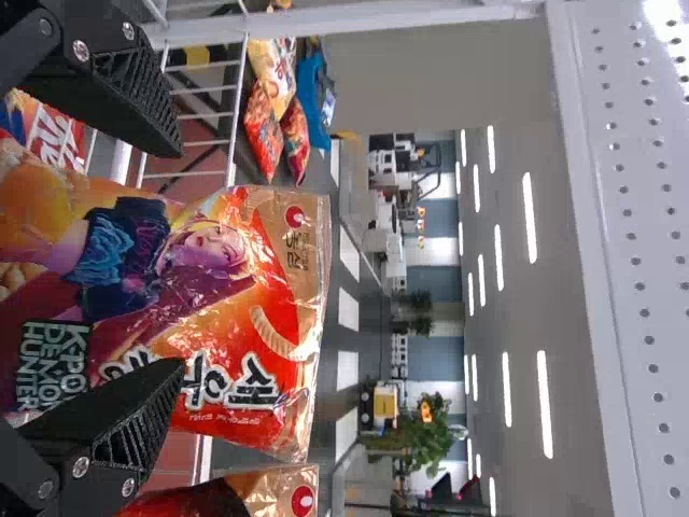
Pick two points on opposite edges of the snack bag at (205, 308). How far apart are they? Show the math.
Real span ≈ 15.8 cm
Edge pixels: (23, 277), (321, 328)
Span in the image = √((321 − 23)² + (328 − 277)²) = 302 px
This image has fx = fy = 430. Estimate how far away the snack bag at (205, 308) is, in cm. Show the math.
Distance from the camera = focal length × real span / span in the image = 430 × 15.8 / 302 = 22.5 cm
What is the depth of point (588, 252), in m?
0.265
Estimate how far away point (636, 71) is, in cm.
29.4
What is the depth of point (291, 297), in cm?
25.3
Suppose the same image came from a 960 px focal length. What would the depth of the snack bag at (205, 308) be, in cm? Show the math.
Distance from the camera = focal length × real span / span in the image = 960 × 15.8 / 302 = 50.2 cm
